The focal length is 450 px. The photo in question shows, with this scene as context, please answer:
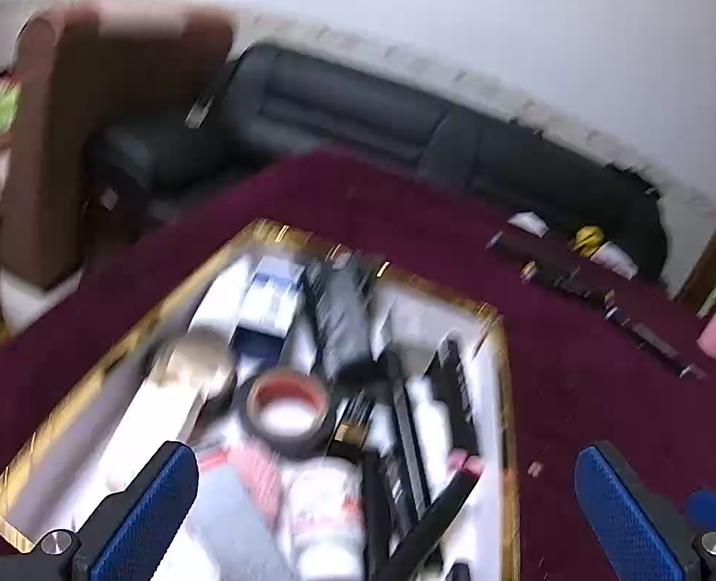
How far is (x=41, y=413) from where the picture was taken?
200 mm

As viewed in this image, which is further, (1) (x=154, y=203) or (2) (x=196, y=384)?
(1) (x=154, y=203)

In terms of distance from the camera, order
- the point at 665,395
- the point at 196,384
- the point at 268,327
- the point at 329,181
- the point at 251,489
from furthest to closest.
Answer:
the point at 329,181 → the point at 665,395 → the point at 268,327 → the point at 196,384 → the point at 251,489

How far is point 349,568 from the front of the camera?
0.164 metres

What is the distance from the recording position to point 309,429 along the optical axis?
0.786ft

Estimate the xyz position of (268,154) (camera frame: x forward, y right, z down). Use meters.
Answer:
(1.500, -0.315, -0.478)

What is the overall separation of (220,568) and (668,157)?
2.087 meters

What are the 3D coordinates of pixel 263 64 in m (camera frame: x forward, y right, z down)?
(1.516, -0.363, -0.852)

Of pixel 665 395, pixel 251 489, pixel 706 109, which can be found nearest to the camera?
pixel 251 489

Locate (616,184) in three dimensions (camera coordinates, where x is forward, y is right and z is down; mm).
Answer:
(1523, 1004, -435)

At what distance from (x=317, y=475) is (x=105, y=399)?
123 mm

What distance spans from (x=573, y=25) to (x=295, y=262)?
1733 mm

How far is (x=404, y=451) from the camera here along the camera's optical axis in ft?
0.780

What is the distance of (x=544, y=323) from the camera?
0.484m

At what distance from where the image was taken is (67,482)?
0.175 m

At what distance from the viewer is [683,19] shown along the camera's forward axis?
1.228 m

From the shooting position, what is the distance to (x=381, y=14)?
1558mm

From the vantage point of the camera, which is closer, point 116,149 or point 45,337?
point 45,337

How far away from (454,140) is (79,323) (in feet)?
4.768

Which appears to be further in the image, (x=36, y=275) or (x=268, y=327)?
(x=36, y=275)

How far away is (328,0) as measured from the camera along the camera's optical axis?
1562mm

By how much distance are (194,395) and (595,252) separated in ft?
4.916

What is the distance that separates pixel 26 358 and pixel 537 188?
161.7 cm
